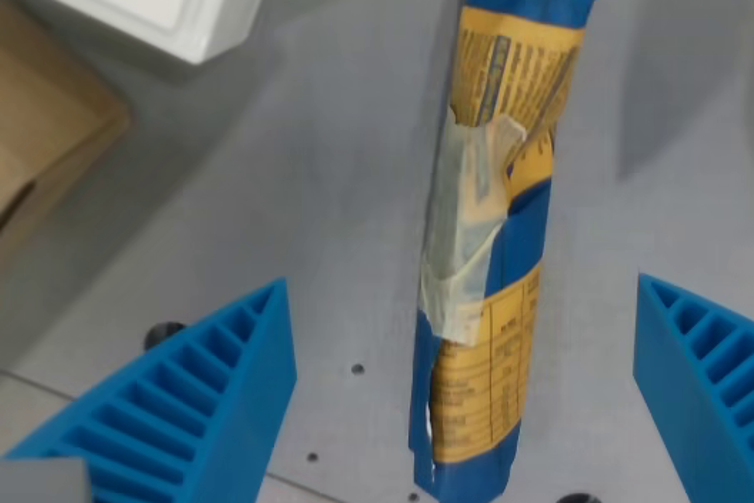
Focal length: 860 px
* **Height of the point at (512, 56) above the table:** 0.034 m
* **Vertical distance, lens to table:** 0.230 m
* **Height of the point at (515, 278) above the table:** 0.025 m
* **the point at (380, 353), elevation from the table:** 0.000 m
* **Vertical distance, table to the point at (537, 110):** 0.028 m
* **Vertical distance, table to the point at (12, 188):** 0.059 m
